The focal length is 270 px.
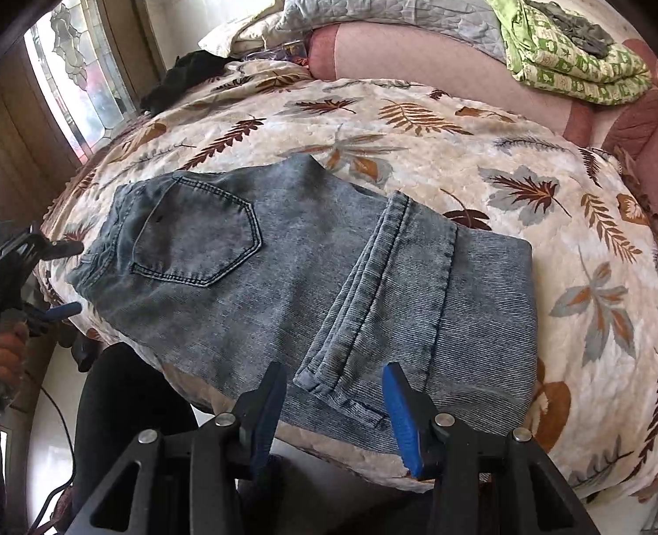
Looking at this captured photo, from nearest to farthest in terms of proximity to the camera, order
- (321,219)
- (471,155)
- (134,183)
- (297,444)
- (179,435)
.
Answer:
(179,435) → (297,444) → (321,219) → (134,183) → (471,155)

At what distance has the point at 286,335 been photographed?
0.188m

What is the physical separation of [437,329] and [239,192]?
0.750 ft

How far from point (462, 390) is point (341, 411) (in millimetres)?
80

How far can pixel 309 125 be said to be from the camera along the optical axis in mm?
396

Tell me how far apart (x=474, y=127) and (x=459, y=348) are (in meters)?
0.411

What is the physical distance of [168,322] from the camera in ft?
0.628

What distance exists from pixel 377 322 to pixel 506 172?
1.014ft

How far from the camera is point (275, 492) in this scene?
15.07 inches

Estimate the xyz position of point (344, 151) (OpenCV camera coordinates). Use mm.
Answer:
(20, -159, 343)

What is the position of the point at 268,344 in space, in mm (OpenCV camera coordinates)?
(-44, 54, 184)

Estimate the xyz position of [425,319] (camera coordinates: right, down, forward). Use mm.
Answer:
(68, 35, 178)

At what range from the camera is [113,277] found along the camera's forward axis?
218 millimetres

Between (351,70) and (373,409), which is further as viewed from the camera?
(351,70)

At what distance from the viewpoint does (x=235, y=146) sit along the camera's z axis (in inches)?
15.00

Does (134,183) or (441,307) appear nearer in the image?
(441,307)

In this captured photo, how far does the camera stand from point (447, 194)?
0.283 m

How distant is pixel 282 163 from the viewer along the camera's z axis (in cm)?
28.8

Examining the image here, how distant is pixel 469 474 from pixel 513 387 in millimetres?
137

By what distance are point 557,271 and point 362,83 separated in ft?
1.869

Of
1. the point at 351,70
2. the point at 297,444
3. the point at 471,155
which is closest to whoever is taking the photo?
the point at 297,444

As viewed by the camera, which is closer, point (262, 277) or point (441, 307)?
point (441, 307)

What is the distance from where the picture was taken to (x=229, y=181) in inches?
10.55
